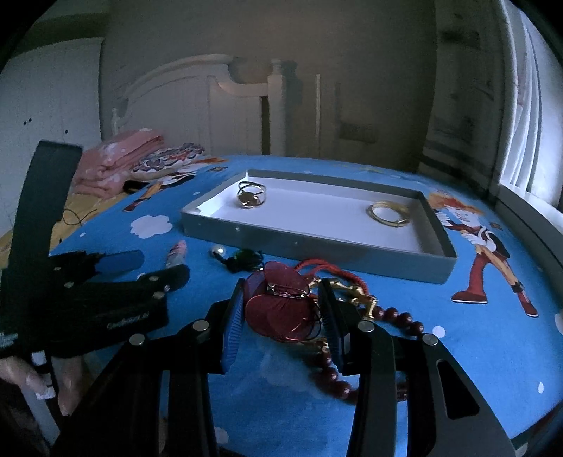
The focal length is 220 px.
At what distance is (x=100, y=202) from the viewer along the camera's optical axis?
0.84 meters

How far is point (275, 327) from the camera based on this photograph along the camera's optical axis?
0.10 metres

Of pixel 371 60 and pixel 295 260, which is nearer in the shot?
pixel 295 260

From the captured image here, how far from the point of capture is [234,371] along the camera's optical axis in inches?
4.48

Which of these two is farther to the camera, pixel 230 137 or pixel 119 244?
pixel 230 137

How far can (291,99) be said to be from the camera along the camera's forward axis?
90.0 cm

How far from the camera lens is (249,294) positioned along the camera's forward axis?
110 millimetres

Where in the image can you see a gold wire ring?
(251,195)

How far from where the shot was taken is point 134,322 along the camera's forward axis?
0.282ft

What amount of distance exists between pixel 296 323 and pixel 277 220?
18.4cm

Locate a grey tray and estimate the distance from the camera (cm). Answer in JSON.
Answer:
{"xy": [316, 246], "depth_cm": 19.0}

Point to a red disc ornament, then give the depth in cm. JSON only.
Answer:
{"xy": [285, 309], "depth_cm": 10.2}

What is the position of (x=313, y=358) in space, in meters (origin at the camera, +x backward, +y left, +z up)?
(-0.123, -0.019, -0.082)

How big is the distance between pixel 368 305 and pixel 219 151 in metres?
1.19

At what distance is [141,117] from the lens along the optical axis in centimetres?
115.4

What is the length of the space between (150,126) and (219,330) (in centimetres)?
161.4

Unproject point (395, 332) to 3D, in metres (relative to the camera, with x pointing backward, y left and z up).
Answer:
(-0.132, -0.082, -0.073)

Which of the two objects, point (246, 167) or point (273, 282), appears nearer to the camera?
point (273, 282)

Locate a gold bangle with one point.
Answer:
(388, 213)

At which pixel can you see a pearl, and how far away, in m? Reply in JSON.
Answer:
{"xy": [218, 250], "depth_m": 0.208}

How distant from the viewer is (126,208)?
13.00 inches

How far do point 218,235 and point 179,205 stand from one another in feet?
0.49

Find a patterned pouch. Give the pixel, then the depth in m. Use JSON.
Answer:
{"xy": [165, 160], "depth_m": 0.775}
